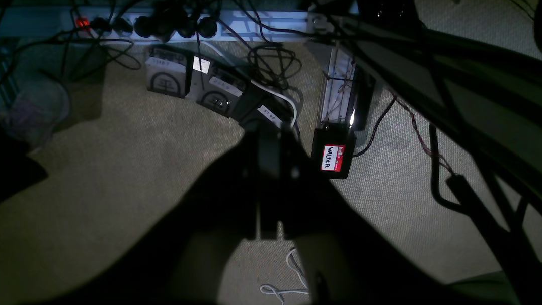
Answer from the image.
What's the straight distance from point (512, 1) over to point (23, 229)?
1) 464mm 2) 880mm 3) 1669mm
3) 1669mm
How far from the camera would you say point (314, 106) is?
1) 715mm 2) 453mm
1) 715mm
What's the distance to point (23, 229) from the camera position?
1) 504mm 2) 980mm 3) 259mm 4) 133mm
2) 980mm
